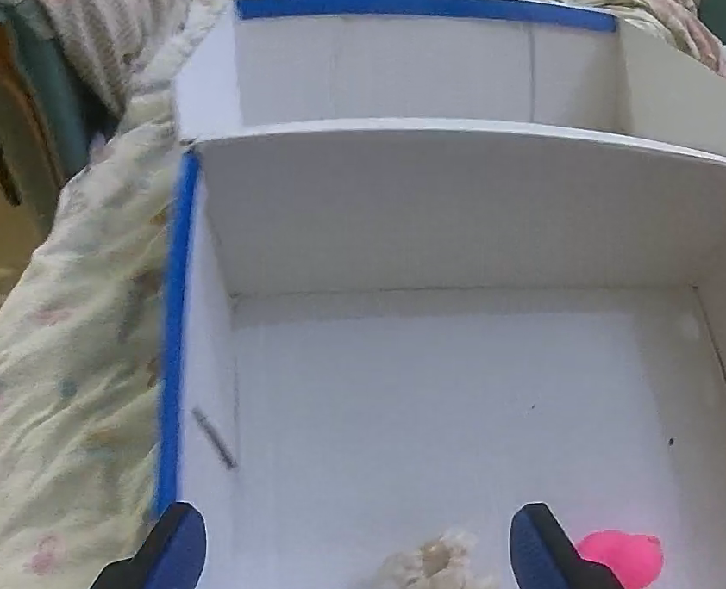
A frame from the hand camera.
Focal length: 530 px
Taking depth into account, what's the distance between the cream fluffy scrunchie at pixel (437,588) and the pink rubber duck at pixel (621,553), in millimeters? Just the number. 94
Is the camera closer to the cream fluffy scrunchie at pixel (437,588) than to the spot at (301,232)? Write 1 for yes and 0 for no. 1
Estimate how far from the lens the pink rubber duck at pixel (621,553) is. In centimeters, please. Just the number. 21.4
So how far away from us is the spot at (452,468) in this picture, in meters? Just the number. 0.268
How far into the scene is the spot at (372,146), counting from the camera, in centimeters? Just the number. 23.2
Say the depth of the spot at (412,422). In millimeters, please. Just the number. 282
